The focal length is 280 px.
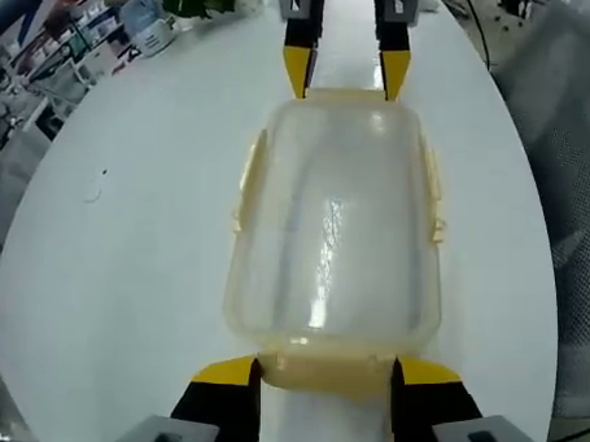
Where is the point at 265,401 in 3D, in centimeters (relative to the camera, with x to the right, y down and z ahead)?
(-2.7, 13.2, 17.1)

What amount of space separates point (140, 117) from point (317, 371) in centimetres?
52.1

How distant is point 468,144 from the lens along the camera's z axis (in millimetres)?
230

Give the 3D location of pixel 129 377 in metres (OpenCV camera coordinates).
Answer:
(-0.175, 0.151, 0.206)

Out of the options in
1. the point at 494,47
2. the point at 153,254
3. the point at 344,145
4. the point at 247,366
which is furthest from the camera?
the point at 494,47

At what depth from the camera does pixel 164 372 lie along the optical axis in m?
0.201

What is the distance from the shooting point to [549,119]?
0.200m

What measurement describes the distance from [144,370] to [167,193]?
0.195m

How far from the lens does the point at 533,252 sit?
16.4 cm

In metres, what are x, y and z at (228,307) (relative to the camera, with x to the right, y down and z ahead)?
(-0.052, 0.065, 0.198)

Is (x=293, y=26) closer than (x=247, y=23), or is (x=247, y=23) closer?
(x=293, y=26)

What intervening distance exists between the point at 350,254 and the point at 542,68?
0.338 metres

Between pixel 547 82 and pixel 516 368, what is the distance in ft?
1.054

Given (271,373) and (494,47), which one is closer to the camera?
(271,373)

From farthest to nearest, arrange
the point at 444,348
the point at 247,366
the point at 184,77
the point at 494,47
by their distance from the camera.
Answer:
1. the point at 494,47
2. the point at 184,77
3. the point at 444,348
4. the point at 247,366

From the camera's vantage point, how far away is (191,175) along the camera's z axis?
0.995ft

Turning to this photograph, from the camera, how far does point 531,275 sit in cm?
15.6

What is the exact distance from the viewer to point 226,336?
0.204m

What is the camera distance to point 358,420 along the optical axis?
148 millimetres

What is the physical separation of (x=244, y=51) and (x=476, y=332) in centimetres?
55.4

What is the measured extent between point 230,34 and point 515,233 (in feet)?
2.226

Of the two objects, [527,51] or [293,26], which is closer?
[293,26]

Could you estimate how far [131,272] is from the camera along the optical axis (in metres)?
0.263
